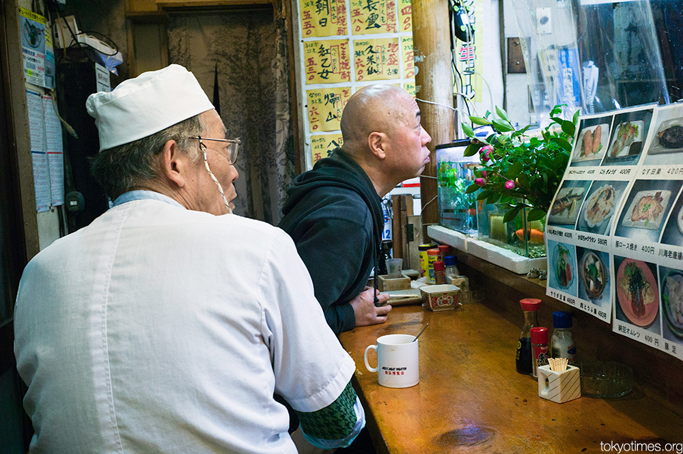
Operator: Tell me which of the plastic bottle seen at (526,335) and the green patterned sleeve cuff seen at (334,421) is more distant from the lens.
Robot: The plastic bottle
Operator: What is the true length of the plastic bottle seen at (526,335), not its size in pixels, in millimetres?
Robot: 135 millimetres
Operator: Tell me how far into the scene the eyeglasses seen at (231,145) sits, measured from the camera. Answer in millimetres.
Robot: 1449 millimetres
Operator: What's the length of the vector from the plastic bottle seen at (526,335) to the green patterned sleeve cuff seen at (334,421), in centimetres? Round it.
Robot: 41 centimetres
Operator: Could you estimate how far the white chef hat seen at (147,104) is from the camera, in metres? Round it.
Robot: 1.26 metres
